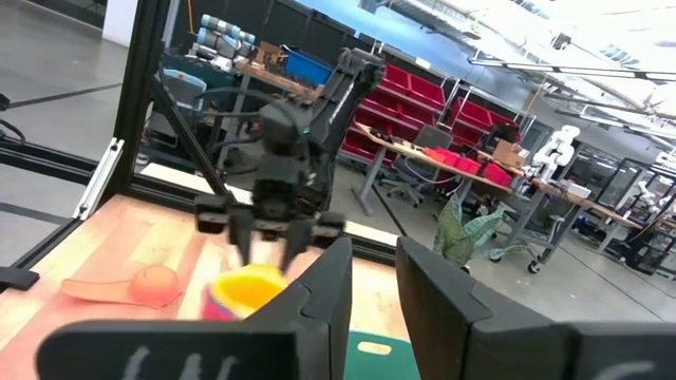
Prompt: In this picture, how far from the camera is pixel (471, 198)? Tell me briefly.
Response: It's roughly 418 cm from the lens.

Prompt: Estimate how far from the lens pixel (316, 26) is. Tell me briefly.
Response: The camera is 436 cm from pixel (316, 26).

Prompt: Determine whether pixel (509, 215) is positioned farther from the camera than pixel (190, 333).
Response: Yes

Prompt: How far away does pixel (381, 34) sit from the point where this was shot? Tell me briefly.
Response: Somewhere near 495 cm.

